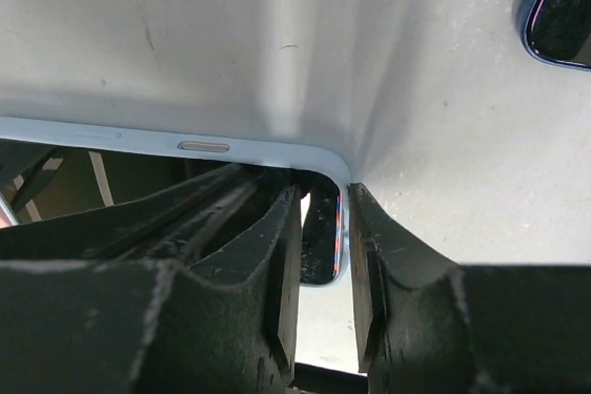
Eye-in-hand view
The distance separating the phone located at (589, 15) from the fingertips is 3.7 inches.
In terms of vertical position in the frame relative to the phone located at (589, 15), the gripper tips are further down.
